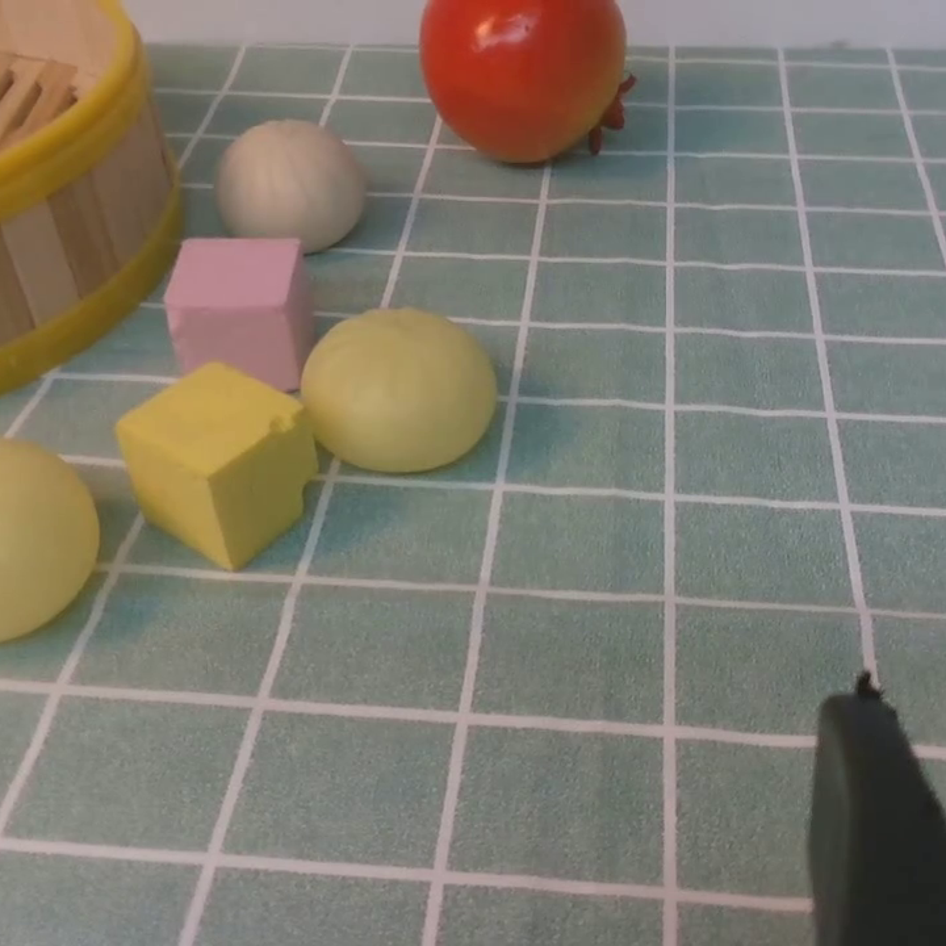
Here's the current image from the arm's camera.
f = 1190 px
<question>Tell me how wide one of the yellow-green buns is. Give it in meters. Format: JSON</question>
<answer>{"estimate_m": 0.055}</answer>
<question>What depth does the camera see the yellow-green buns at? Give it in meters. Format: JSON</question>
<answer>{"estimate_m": 0.317}</answer>
